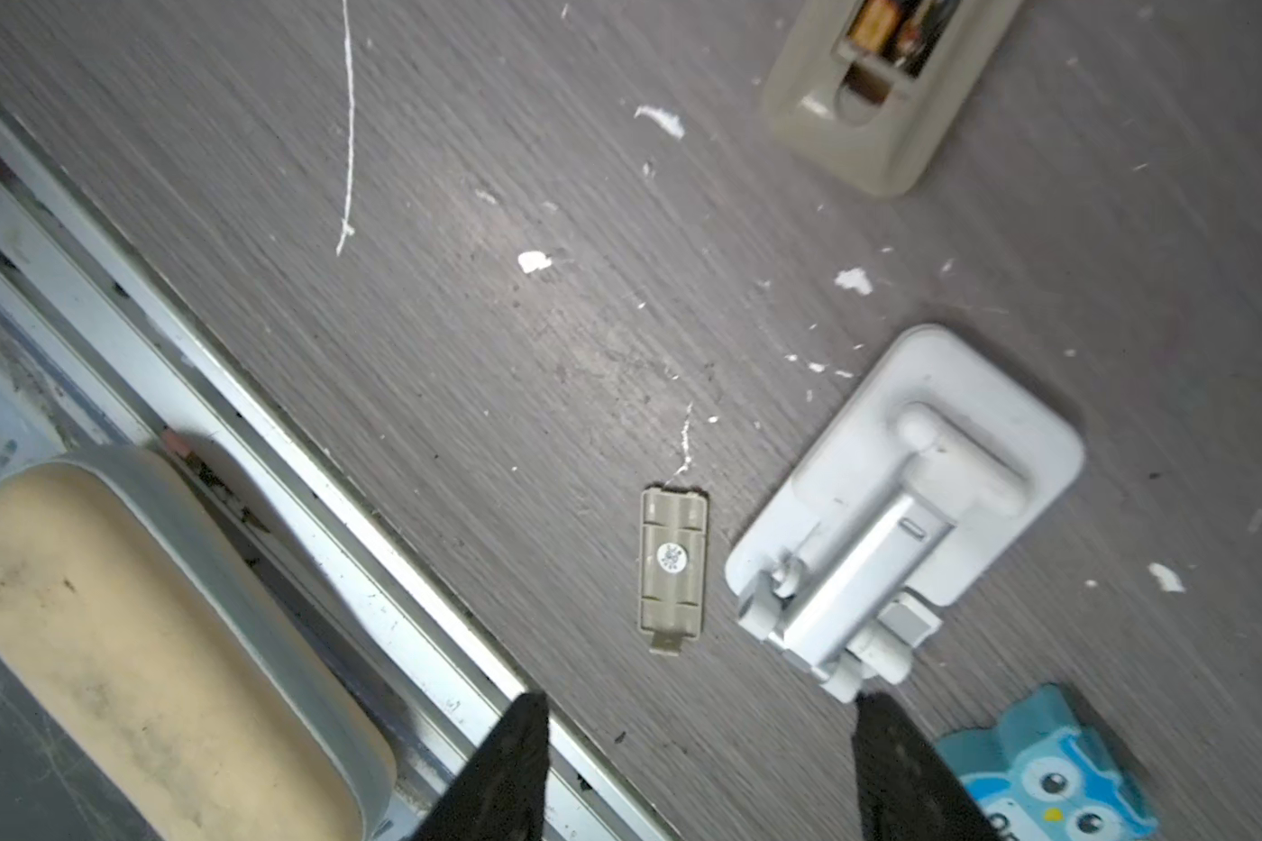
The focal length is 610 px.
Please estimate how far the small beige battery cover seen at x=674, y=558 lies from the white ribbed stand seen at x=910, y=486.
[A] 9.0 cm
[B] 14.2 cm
[A] 9.0 cm
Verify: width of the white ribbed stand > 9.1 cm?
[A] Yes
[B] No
[B] No
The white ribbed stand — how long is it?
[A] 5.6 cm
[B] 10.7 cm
[B] 10.7 cm
